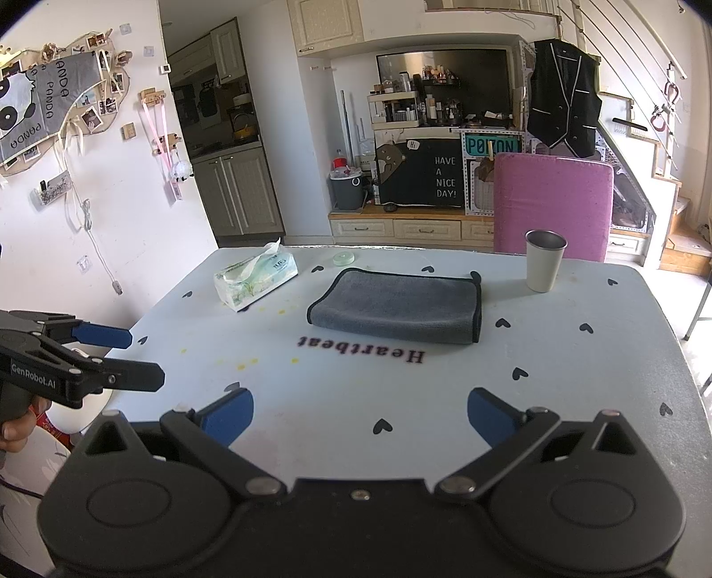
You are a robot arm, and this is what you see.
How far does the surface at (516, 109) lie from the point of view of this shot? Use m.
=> In this image, the depth of the surface at (516, 109) is roughly 1.79 metres.
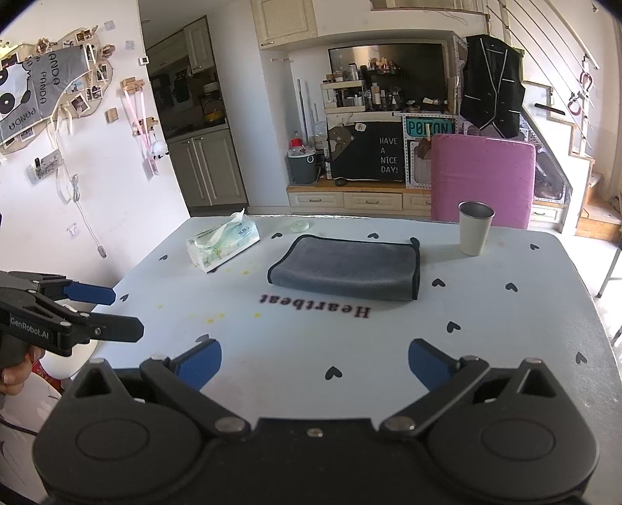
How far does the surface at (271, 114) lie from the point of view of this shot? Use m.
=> In this image, the depth of the surface at (271, 114) is roughly 2.08 metres.
